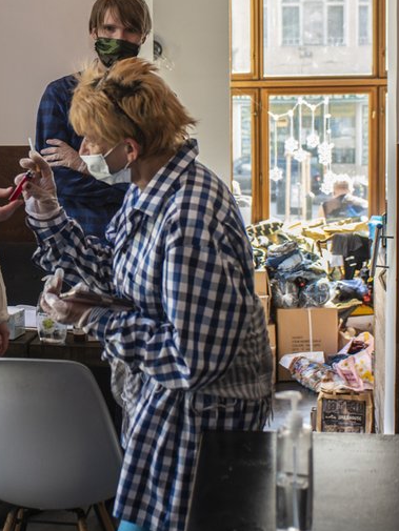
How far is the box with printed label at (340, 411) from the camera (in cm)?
439.5
